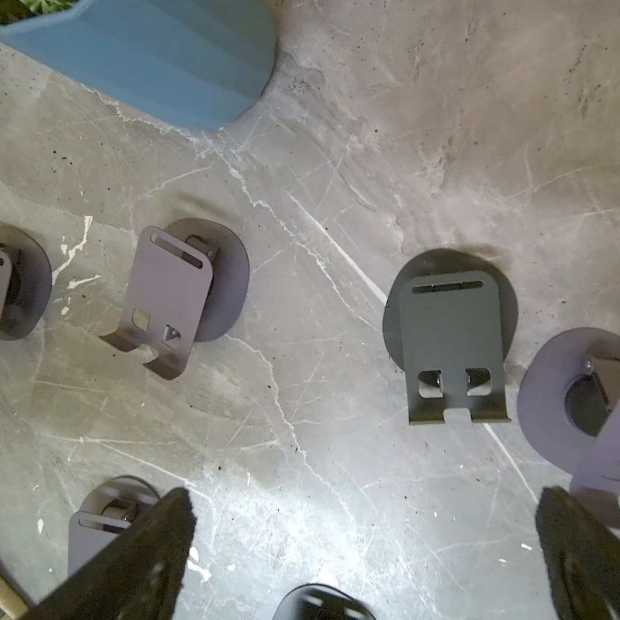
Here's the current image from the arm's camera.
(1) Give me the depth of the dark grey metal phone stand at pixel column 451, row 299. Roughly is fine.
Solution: 22 centimeters
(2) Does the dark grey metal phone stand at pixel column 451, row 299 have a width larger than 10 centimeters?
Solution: no
